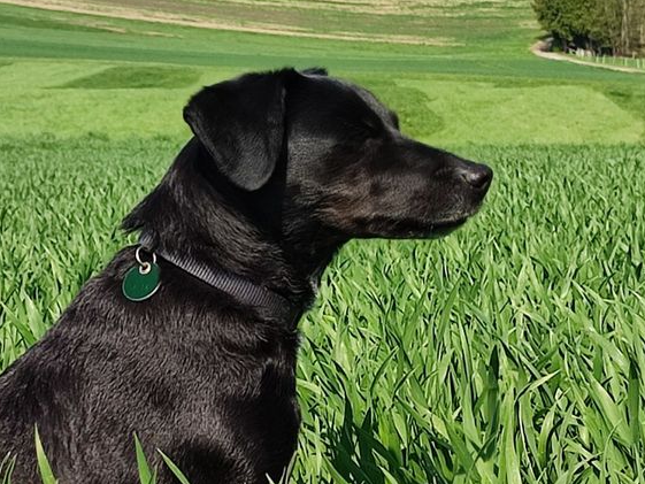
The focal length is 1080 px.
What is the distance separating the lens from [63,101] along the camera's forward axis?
3117 centimetres

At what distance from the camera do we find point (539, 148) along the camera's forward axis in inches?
913

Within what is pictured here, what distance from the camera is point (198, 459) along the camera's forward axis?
2.38 m

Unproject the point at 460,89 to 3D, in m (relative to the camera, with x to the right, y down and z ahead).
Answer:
(4.06, -4.53, 32.12)

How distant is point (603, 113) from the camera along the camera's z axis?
99.7ft

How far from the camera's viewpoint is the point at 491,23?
78.2 metres

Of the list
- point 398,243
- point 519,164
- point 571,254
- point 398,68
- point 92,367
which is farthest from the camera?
point 398,68

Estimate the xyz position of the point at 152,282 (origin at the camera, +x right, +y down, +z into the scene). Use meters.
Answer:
(-0.40, 0.10, 2.54)

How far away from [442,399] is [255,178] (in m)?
0.97

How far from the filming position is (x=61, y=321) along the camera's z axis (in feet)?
8.63

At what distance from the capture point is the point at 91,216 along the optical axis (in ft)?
26.0

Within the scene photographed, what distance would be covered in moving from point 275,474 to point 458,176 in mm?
1049

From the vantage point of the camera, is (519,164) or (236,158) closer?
(236,158)

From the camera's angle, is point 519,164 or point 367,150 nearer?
point 367,150

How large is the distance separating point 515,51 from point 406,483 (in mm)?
72010

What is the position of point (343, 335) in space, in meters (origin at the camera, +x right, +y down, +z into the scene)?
(0.08, 0.35, 4.04)

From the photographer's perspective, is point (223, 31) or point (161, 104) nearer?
point (161, 104)

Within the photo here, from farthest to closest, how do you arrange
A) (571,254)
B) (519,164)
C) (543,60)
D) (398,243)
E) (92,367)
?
(543,60)
(519,164)
(398,243)
(571,254)
(92,367)

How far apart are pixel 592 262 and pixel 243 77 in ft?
9.89

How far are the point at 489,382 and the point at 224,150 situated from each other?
2.82 ft

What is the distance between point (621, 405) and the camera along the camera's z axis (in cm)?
301

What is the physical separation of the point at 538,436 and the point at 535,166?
1219cm

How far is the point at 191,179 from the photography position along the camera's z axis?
274 centimetres
